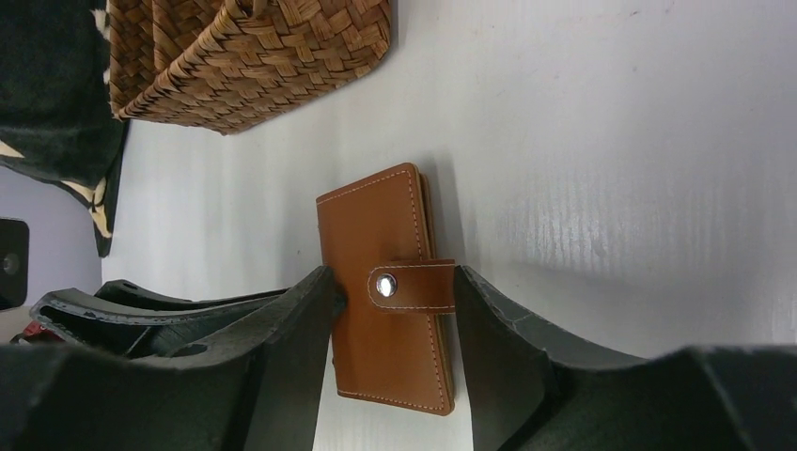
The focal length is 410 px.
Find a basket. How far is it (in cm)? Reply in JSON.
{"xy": [223, 61], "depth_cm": 18.2}
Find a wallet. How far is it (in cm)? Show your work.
Pixel: (391, 364)
Edge pixels: (378, 173), (403, 407)
Span in pixels = √((403 - 378)² + (407 - 173)²) = 235 px
Real span ≈ 10.5 cm
Distance = focal length × real span / span in pixels = 410 × 10.5 / 235 = 18.3 cm
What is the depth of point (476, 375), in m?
0.106
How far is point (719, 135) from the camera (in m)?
0.112
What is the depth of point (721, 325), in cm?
11.2
